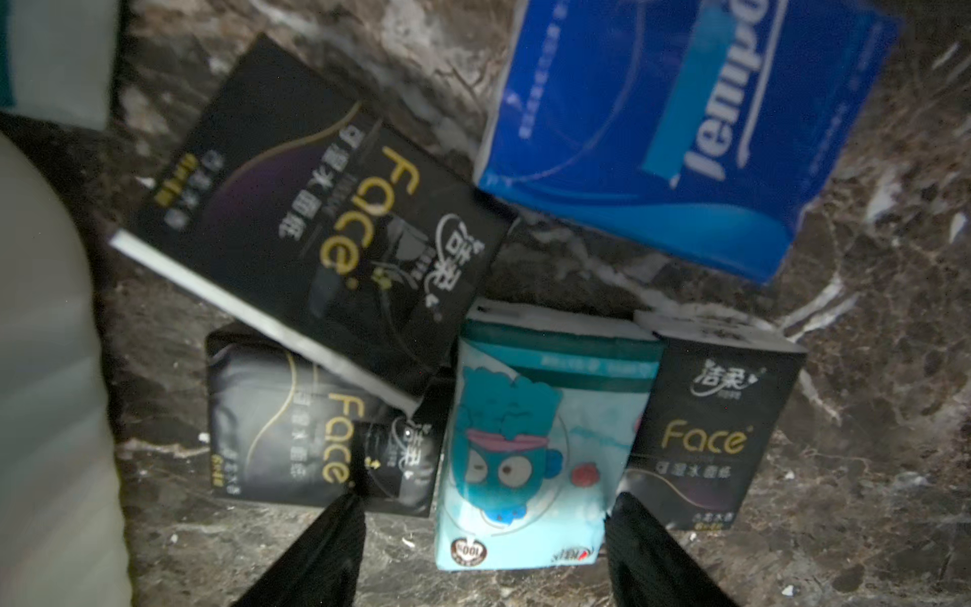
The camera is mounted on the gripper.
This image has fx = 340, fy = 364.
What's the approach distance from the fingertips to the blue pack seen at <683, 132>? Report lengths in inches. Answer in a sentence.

For the fingertips to be even with the blue pack seen at <683, 132>, the arm must advance 0.5 inches.

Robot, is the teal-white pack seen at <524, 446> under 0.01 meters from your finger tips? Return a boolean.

false

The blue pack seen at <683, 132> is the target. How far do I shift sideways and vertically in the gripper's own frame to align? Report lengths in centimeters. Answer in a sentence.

In gripper coordinates, pointing the fingers straight at the blue pack seen at <683, 132> calls for a shift of 4.0 centimeters right and 8.7 centimeters up.

